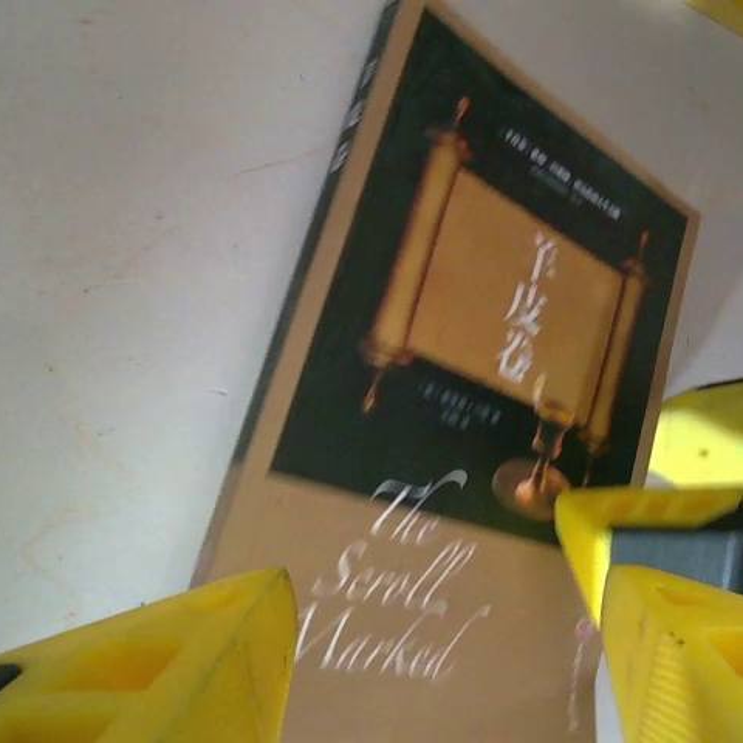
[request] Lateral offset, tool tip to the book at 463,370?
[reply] 0.5 centimetres to the right
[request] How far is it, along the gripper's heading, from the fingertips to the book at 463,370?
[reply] 9.4 centimetres
